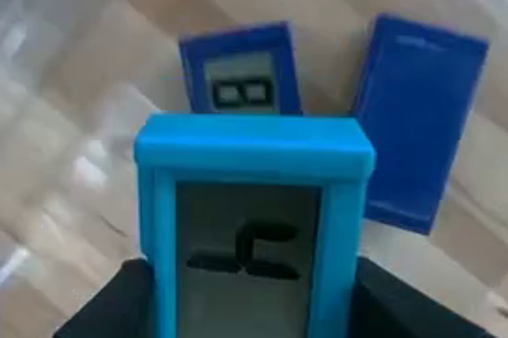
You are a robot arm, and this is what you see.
Is the blue clip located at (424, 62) too big across to fit between gripper fingers set to 20 mm?
A) No B) Yes
B
The blue timer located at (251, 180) stays put; to reach it, must the blue-framed little display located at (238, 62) move farther from the camera or closer to it?
A) farther B) closer
B
The direction from the blue timer to the blue clip in the image: down or up?
A) up B) down
A
Thinking about the blue clip, would the blue timer need to go farther away from the camera or closer to the camera to end up in the same spot?
A) closer B) farther
B
